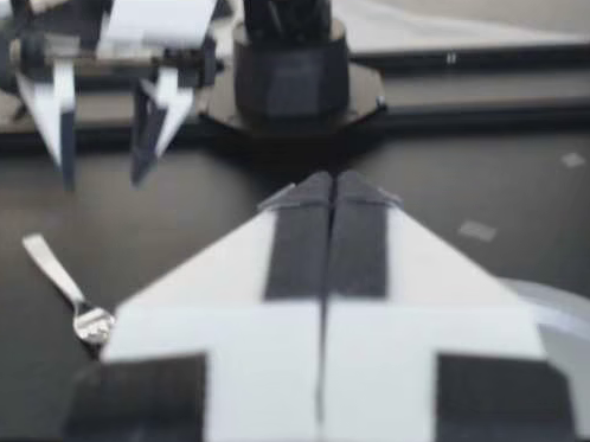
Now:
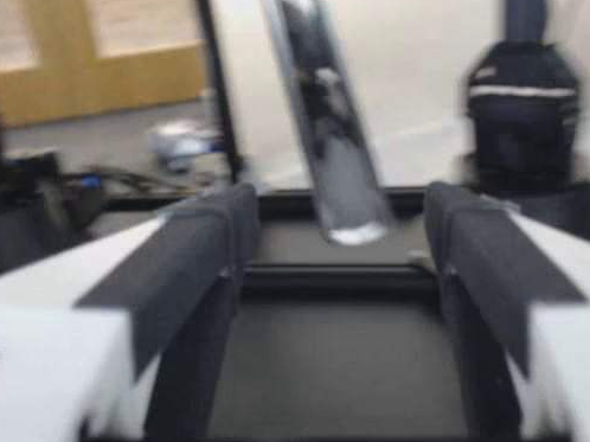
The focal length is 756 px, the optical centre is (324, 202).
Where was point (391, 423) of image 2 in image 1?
[184, 226]
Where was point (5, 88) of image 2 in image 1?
out of view
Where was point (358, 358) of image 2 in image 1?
[155, 186]
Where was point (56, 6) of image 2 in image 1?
out of view
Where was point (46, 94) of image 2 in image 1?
out of view
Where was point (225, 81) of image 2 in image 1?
out of view
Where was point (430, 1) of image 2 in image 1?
out of view
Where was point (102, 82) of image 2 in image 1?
out of view
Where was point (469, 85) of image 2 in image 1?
out of view
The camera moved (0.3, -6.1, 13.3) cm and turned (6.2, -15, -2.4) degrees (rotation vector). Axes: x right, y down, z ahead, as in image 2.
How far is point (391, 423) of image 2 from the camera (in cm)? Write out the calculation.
Same point in image 1: (184, 226)
Lens distortion: small
With the camera's turn undone = (184, 226) rotated by (-6.2, 15, 2.4) degrees = (381, 306)
Parallax in y = 306 − 423 = -117 px
Pixels from centre = 306 − 202 = 104 px
Depth = (focal length × move down − pixels from centre × move ahead) / parallax = (756 × (-6.1) − 104 × 13.3) / (-117) = (-4611.6 − 1383.2) / (-117) = -5994.8 / (-117) = 51.2 cm
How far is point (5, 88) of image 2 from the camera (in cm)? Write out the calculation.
Same point in image 1: out of view, so can't triangulate
Estimated depth ≈ 409.4 cm
